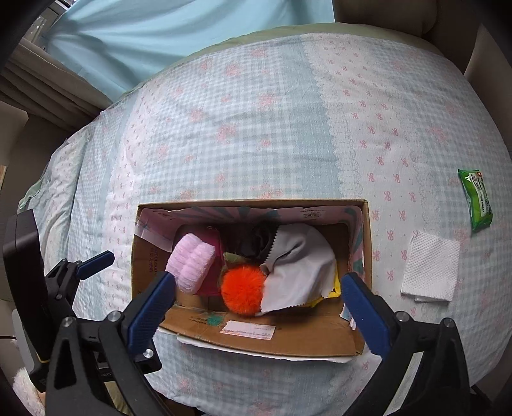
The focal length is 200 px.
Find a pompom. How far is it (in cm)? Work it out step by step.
Position in the image: (243, 291)
Opposite edges: (220, 285), (263, 293)
Size in pixels = sqrt((263 - 220)^2 + (293 - 285)^2) = 44 px
Physical size ≈ 5.8 cm
Depth = focal length * physical size / size in pixels = 200 * 5.8 / 44 = 26.4 cm
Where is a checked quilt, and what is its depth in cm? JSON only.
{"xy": [256, 128], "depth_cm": 34.8}
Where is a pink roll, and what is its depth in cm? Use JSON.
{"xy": [190, 262], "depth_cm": 23.7}
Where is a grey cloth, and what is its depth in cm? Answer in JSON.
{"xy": [298, 272], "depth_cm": 23.0}
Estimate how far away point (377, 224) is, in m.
0.261
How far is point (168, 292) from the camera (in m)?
0.100
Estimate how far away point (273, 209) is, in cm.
21.9
